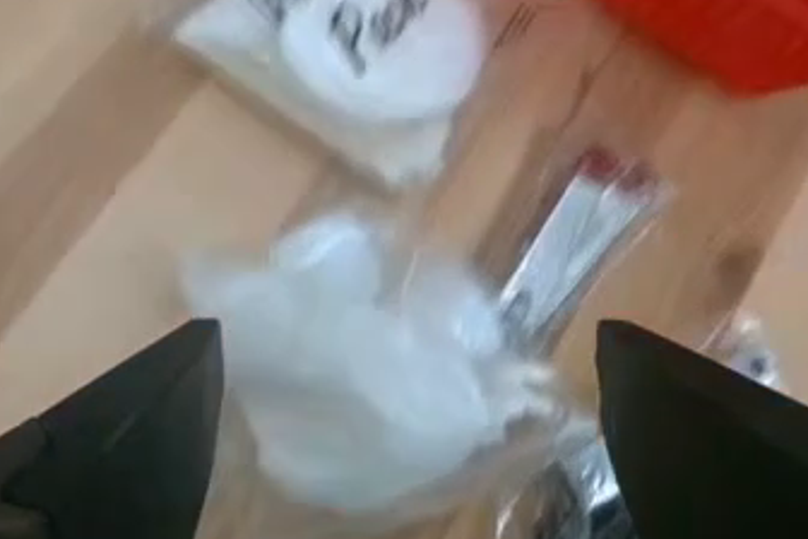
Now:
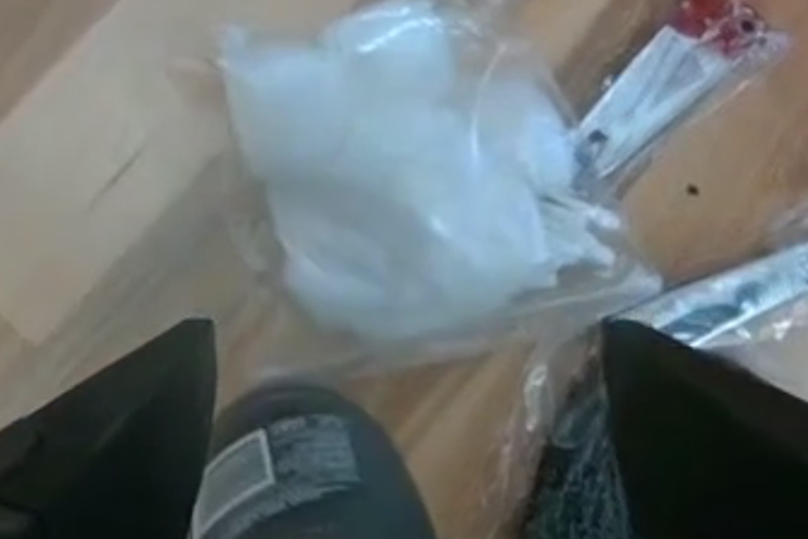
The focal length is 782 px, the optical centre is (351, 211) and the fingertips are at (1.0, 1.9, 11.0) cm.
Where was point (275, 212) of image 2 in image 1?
[246, 412]
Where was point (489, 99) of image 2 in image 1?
[415, 293]
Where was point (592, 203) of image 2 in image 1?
[526, 359]
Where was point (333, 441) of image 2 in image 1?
out of view
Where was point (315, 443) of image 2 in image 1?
out of view
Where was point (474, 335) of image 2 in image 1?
[439, 495]
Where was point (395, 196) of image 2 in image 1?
[346, 386]
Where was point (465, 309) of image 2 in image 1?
[426, 473]
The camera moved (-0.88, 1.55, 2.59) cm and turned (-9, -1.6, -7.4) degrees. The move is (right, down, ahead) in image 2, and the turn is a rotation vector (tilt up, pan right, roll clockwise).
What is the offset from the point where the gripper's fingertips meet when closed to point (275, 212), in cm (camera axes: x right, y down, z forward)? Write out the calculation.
Same point in image 1: (246, 412)
Lens distortion: small
Without the rotation = (246, 412) rotated by (9, 1.6, 7.4) degrees = (254, 272)
Shift in y = 272 - 212 = 60 px
Pixels from centre = 272 - 211 = 61 px
Depth = (focal length * move down - pixels from centre * move ahead) / shift = (782 * 1.55 - 61 * 2.59) / 60 = (1212.1 - 157.99) / 60 = 1054.11 / 60 = 17.6 cm
Right of the camera = (x - centre x) * depth / focal length = (275 - 351) * 17.6 / 782 = -1.7 cm
Down from the camera = (y - centre y) * depth / focal length = (212 - 211) * 17.6 / 782 = 0.0 cm
From the fingertips = (right, down, depth) - fingertips = (-1.7, 0.0, 17.6) - (1.0, 1.9, 11.0) = (-2.7, -1.9, 6.6) cm
Between the fingers? no
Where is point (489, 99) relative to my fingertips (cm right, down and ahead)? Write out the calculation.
Same point in image 1: (415, 293)
Lens distortion: small
Without the rotation = (415, 293) rotated by (9, 1.6, 7.4) degrees = (433, 179)
Shift in y = 179 - 99 = 80 px
Pixels from centre = 179 - 211 = -32 px
Depth = (focal length * move down - pixels from centre * move ahead) / shift = (782 * 1.55 - (-32) * 2.59) / 80 = (1212.1 - (-82.88)) / 80 = 1294.98 / 80 = 16.2 cm
Right of the camera = (x - centre x) * depth / focal length = (489 - 351) * 16.2 / 782 = 2.9 cm
Down from the camera = (y - centre y) * depth / focal length = (99 - 211) * 16.2 / 782 = -2.3 cm
From the fingertips = (right, down, depth) - fingertips = (2.9, -2.3, 16.2) - (1.0, 1.9, 11.0) = (1.9, -4.2, 5.2) cm
Between the fingers? no
